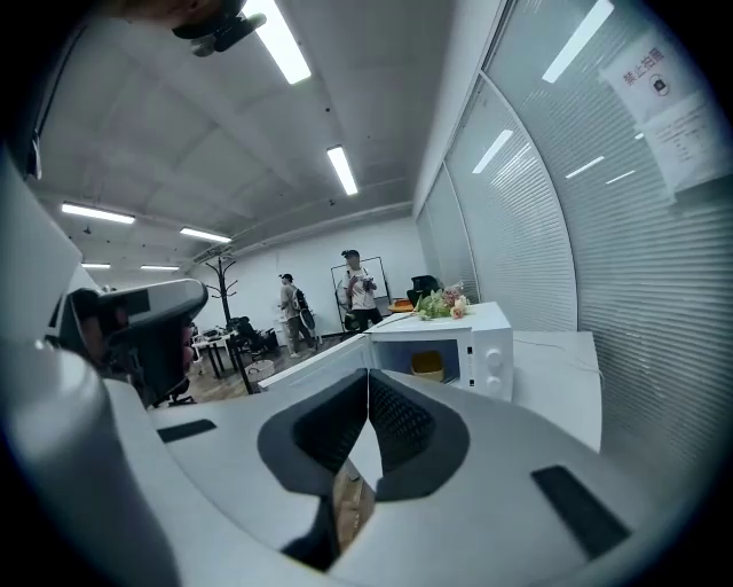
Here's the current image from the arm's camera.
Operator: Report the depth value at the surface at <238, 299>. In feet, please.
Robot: 16.5 ft.
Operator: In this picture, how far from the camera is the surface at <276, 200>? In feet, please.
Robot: 13.5 ft.
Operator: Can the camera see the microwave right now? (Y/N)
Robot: Y.
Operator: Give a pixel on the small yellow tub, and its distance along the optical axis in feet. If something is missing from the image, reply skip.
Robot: <426, 365>, 2.2 ft
